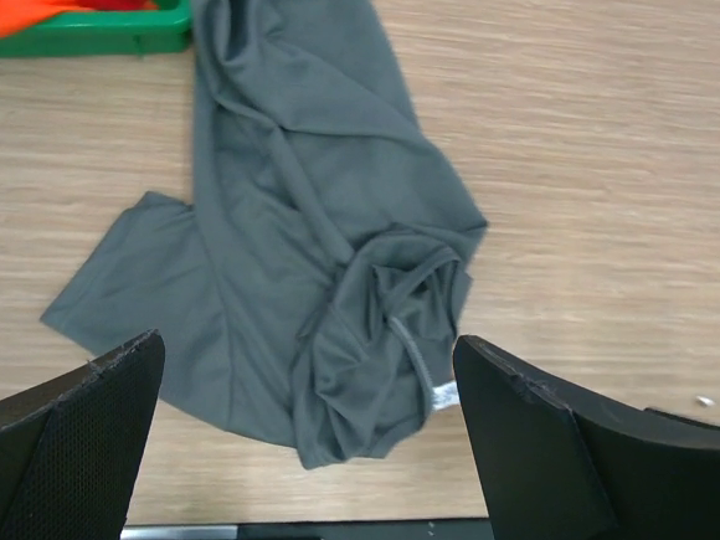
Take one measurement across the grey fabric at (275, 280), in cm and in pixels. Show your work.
Real span ≈ 35.2 cm
Endpoints: (212, 423), (384, 38)
Span in pixels = sqrt((384 - 212)^2 + (423 - 38)^2) = 422 px
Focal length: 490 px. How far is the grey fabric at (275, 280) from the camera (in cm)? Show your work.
Distance from the camera = focal length * real span / span in pixels = 490 * 35.2 / 422 = 40.9 cm
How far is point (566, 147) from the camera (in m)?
0.44
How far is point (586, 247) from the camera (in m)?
0.43
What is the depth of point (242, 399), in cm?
37.8
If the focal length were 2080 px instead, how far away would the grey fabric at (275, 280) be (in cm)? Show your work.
Distance from the camera = focal length * real span / span in pixels = 2080 * 35.2 / 422 = 173.5 cm
